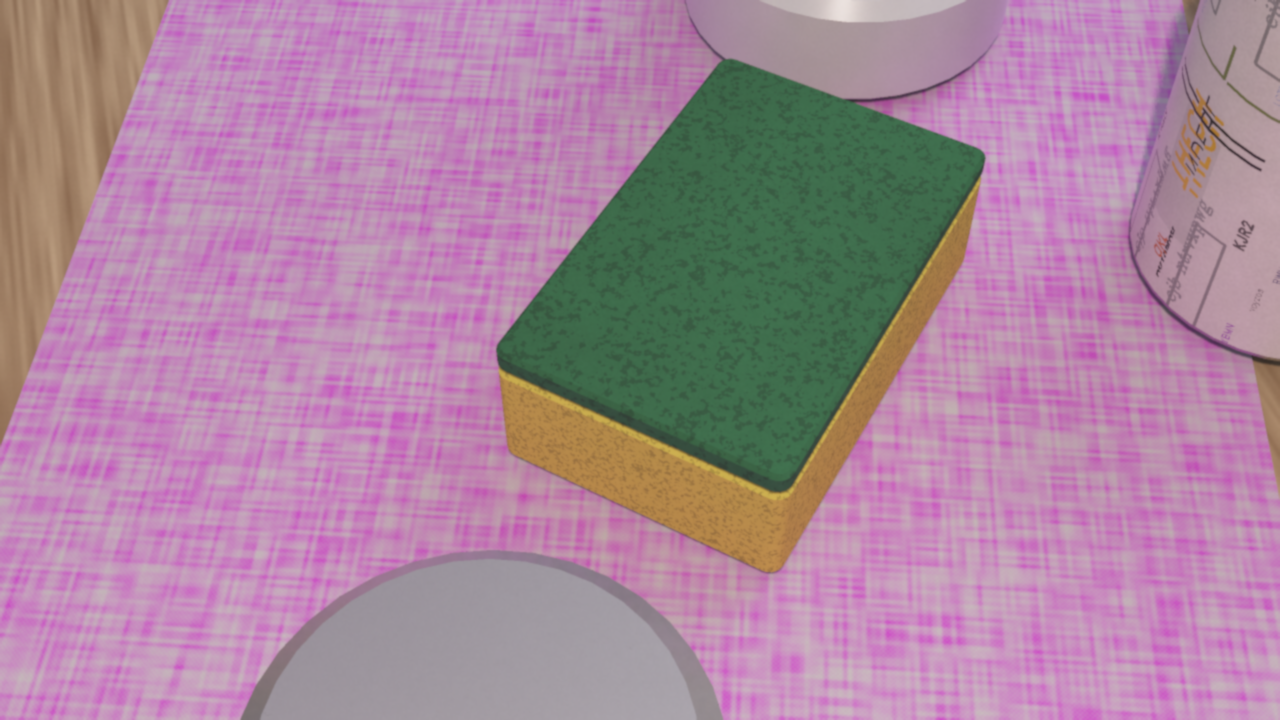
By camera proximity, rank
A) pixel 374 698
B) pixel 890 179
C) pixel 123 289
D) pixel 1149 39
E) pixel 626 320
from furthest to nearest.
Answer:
pixel 1149 39 > pixel 123 289 > pixel 890 179 > pixel 626 320 > pixel 374 698

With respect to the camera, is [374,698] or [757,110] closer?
[374,698]

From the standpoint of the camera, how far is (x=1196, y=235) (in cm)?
39.7

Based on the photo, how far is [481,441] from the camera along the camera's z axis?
15.75 inches

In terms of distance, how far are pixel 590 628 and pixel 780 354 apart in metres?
0.146

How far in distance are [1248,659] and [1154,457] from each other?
0.177ft

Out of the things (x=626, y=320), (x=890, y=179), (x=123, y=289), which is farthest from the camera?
(x=123, y=289)

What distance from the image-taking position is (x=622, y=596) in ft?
0.769

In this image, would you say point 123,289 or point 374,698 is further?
point 123,289

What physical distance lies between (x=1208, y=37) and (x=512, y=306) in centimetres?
17.6

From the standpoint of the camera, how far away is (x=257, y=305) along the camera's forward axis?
1.400 feet

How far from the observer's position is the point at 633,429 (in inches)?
14.28

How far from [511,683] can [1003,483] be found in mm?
196

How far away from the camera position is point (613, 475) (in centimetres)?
37.9

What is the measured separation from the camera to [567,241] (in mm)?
440

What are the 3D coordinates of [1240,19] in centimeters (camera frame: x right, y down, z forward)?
(12.7, -7.2, 35.7)

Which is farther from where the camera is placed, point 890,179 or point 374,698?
point 890,179

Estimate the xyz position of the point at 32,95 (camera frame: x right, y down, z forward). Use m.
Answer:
(-0.171, -0.075, 0.478)

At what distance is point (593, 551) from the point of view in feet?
1.249

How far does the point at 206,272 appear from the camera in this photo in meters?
0.434

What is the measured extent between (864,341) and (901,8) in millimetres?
119

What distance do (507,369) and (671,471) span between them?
0.138 ft

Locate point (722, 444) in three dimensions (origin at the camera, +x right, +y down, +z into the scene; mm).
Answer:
(17, 18, 351)
